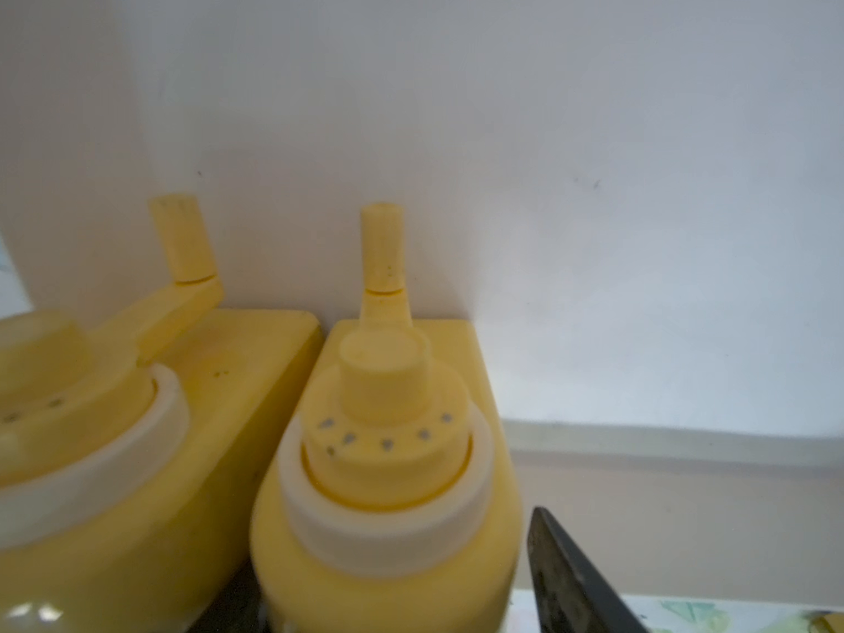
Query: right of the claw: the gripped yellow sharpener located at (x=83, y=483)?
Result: No
